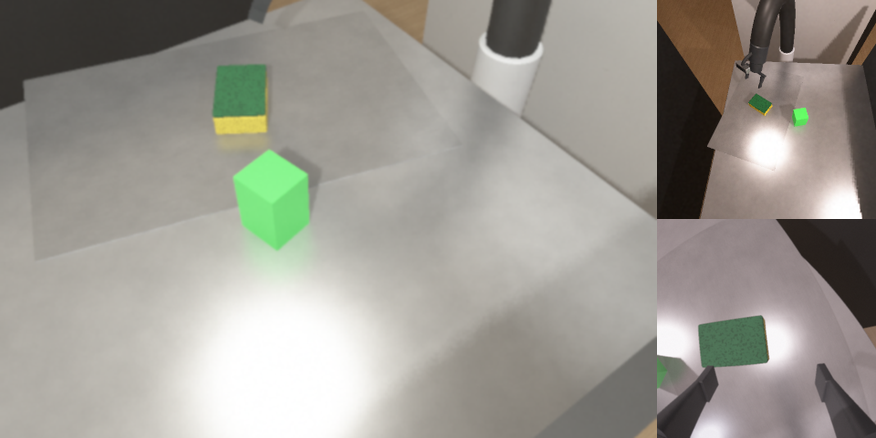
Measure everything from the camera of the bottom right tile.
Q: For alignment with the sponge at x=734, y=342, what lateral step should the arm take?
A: Just about 4.9 cm left.
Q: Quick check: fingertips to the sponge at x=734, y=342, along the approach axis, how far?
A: 9.1 cm or so.
